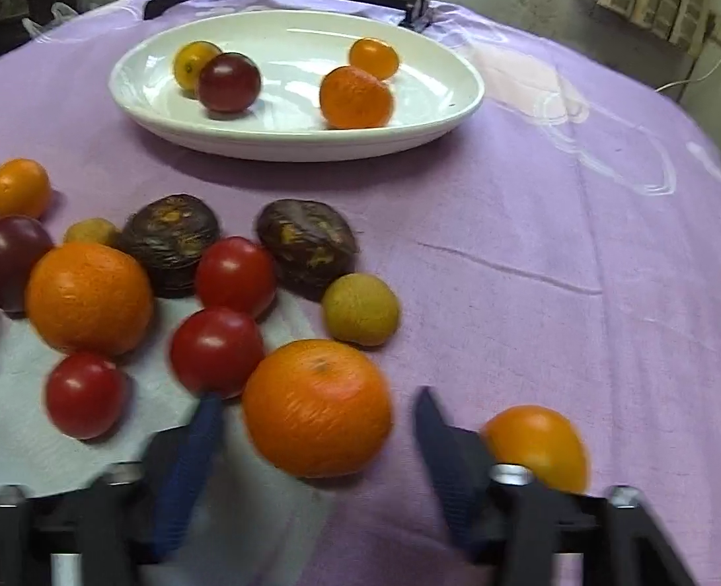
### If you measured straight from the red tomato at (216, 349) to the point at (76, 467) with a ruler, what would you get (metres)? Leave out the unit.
0.066

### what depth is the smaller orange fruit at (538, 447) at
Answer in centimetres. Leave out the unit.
10.3

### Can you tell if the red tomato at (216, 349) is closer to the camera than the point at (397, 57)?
yes

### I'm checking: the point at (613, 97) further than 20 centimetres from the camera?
yes

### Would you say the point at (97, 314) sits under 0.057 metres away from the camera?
no

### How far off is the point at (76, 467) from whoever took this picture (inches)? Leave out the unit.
4.0

